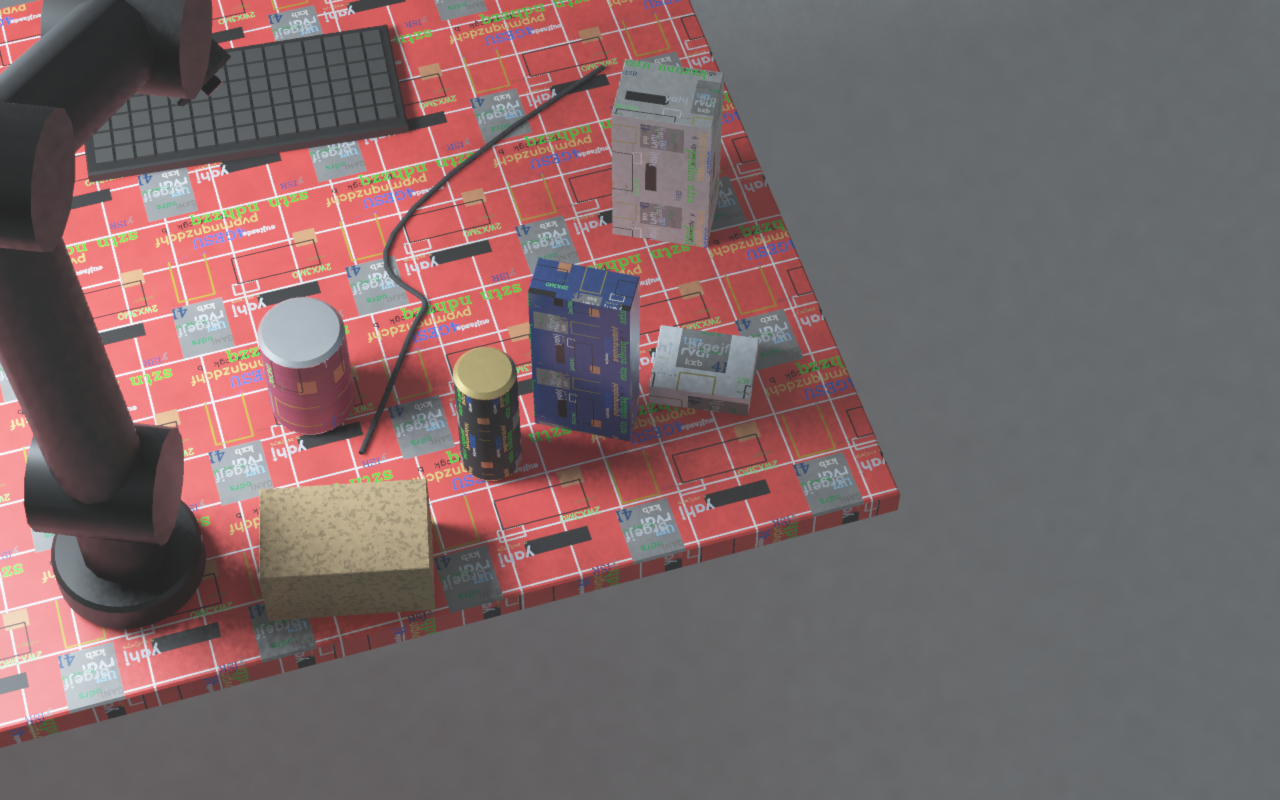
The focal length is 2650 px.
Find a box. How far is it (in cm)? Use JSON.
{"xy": [585, 348], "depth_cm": 220.9}
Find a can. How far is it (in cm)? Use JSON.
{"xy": [306, 365], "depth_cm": 222.7}
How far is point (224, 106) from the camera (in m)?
2.502
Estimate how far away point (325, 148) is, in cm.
249.6
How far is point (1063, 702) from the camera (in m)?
3.224
